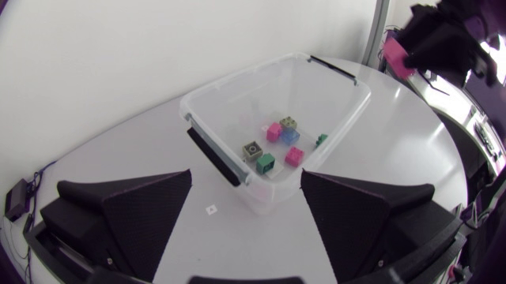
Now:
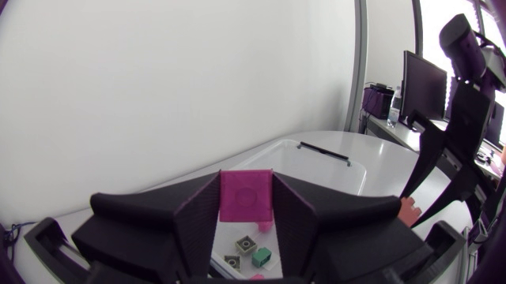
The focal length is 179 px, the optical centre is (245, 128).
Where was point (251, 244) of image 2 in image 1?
[257, 150]
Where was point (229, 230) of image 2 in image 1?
[239, 135]
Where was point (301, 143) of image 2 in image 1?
[311, 57]
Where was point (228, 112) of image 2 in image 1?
[244, 29]
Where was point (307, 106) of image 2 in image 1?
[326, 34]
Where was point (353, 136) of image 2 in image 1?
[371, 71]
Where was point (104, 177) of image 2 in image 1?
[124, 98]
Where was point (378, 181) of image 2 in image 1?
[387, 118]
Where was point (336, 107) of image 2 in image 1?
[357, 41]
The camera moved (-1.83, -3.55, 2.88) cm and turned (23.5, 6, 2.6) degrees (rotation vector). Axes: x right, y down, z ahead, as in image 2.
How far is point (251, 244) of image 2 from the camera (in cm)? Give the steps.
Same point in image 1: (257, 150)
Lens distortion: too large to triangulate
Depth by eye ≈ 29.5 cm
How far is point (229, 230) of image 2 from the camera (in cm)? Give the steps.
Same point in image 1: (239, 135)
Lens distortion: too large to triangulate
Depth by eye ≈ 28.9 cm
